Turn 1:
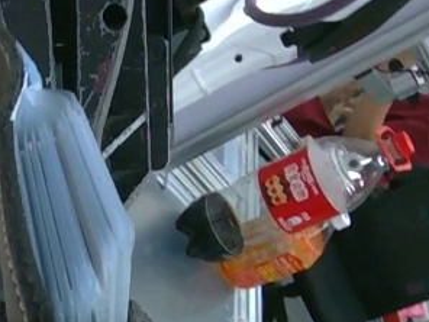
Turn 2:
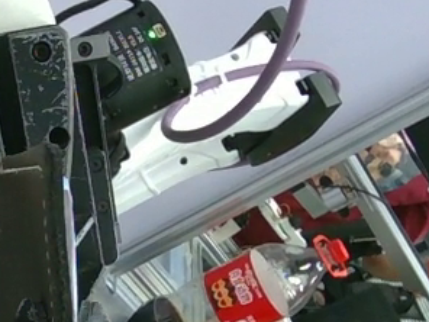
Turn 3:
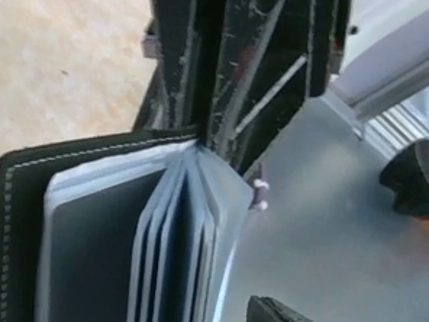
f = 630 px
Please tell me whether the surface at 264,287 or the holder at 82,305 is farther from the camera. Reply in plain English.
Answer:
The surface at 264,287, by depth.
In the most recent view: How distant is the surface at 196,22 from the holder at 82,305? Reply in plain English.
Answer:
I get 97 mm.
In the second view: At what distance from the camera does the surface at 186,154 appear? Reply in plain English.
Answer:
575 mm or so.
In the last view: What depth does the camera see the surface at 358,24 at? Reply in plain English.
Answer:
About 544 mm from the camera.
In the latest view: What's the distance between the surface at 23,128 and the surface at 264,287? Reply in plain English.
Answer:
Roughly 288 mm in a straight line.
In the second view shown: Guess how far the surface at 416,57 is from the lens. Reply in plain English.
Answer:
Approximately 894 mm.
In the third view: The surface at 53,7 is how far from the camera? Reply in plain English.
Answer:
About 620 mm from the camera.
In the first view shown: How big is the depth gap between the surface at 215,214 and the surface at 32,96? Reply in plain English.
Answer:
Something like 833 mm.
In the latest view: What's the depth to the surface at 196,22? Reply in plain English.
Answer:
Around 210 mm.
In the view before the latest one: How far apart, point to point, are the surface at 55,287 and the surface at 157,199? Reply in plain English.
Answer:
roughly 842 mm
